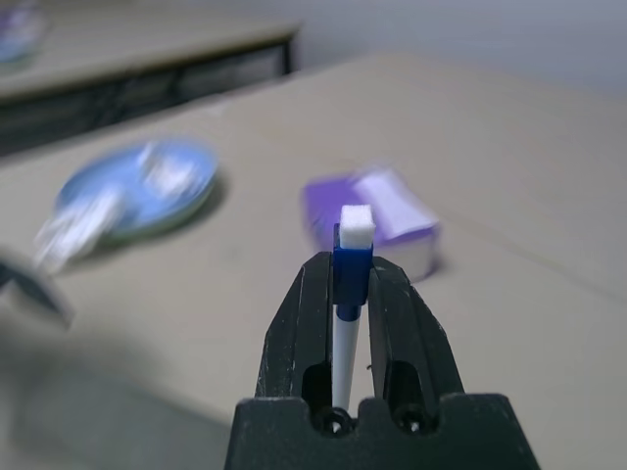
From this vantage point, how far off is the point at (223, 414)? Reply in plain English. The camera is separated from the point at (223, 414) by 0.275 m.
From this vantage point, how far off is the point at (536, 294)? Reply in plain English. The camera is separated from the point at (536, 294) by 0.355 m.
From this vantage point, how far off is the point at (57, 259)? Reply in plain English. The camera is separated from the point at (57, 259) by 0.417 m.
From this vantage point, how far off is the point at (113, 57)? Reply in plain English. The camera is separated from the point at (113, 57) by 1.043 m.
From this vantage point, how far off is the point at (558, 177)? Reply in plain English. The camera is separated from the point at (558, 177) by 0.516 m.
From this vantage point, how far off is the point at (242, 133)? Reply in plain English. The camera is separated from the point at (242, 133) by 0.671 m.
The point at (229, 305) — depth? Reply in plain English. The depth of the point at (229, 305) is 0.359 m.
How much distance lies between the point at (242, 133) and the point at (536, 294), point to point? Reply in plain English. The Euclidean distance from the point at (242, 133) to the point at (536, 294) measures 0.511 m.
